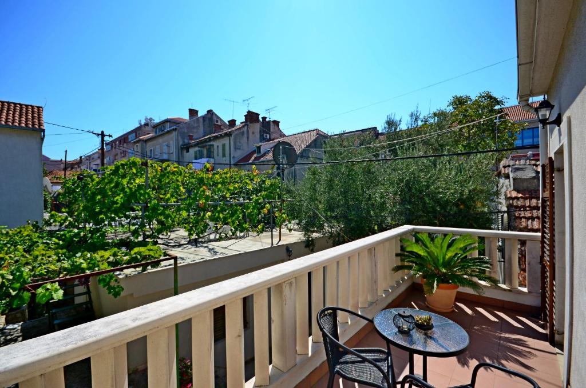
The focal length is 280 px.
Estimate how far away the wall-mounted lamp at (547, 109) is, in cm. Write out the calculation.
Edge pixels: (539, 101), (559, 126)
Physical size ~ 29.3 cm
Size in the image = sqrt((559 - 539)**2 + (126 - 101)**2) = 32 px
Distance from the camera = focal length * physical size / size in the image = 280 * 29.3 / 32 = 256.4 cm
